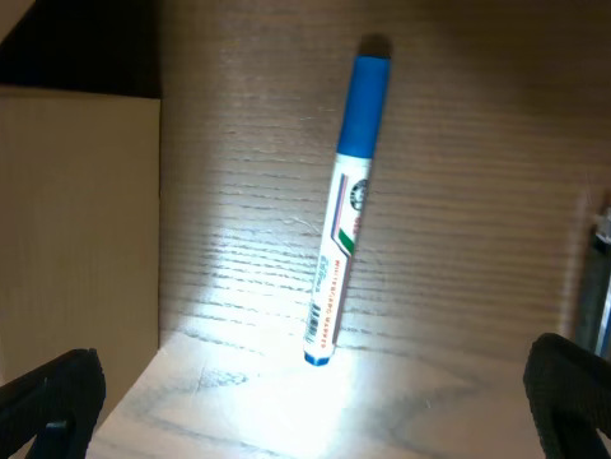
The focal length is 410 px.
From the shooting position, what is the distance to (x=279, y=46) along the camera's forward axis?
172 mm

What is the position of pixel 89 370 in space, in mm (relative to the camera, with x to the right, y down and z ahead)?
(-48, 31, 91)

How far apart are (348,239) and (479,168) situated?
2.48 inches

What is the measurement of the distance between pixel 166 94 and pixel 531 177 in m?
0.163

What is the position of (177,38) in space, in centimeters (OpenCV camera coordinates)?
(-5.5, -8.2, 17.6)

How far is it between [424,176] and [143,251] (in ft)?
0.428

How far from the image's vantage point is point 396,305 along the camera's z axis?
0.651 ft

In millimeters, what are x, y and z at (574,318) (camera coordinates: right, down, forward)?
(123, 40, 190)

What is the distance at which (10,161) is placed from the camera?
0.104 m

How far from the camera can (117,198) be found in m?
0.160

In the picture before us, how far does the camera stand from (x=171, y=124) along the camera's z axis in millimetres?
187

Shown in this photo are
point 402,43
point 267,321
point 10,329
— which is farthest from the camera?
point 267,321

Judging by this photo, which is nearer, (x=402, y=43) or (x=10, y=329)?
(x=10, y=329)

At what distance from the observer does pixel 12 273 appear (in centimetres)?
11.1

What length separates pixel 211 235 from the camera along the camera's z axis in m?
0.200

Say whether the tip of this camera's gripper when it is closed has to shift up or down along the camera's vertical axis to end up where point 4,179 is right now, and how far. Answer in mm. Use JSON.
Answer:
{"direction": "up", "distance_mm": 47}

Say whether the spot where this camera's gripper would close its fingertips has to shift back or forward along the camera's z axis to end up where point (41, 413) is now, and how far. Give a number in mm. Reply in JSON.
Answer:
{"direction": "back", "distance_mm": 21}

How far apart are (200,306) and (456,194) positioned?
5.33 inches

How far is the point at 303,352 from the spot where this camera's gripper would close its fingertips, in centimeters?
12.0

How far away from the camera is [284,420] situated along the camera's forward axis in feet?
0.740

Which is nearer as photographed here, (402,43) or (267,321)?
(402,43)

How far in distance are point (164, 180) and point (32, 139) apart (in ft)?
0.276

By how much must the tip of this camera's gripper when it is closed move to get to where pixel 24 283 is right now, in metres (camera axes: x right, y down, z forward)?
(-0.079, -0.019, 0.021)

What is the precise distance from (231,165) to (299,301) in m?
0.074

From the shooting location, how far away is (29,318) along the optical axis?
12.0 cm

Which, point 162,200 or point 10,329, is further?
point 162,200

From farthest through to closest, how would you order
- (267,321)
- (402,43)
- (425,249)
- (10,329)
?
(267,321), (425,249), (402,43), (10,329)
